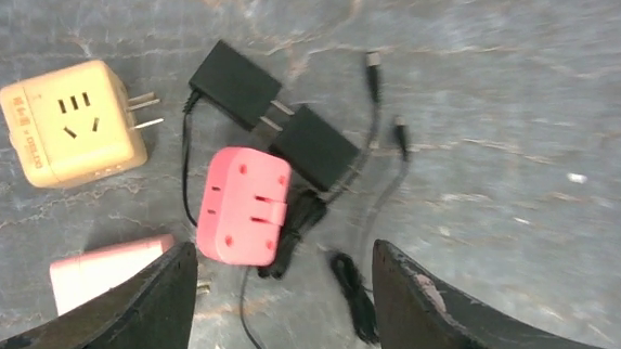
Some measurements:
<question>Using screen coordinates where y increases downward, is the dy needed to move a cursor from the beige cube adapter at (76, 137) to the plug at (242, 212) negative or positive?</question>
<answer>Positive</answer>
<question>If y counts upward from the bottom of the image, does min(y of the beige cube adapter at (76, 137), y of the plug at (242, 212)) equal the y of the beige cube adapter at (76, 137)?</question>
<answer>No</answer>
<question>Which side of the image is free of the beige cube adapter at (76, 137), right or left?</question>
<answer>Right</answer>
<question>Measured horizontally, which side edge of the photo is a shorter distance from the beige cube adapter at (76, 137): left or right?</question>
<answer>Left</answer>
